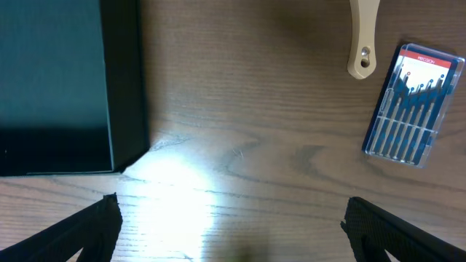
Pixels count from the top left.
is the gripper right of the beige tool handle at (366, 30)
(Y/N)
N
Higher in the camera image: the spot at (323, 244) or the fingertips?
the fingertips
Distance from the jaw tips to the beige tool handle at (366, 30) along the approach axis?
20.1 centimetres
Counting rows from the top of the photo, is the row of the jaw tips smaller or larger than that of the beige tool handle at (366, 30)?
larger
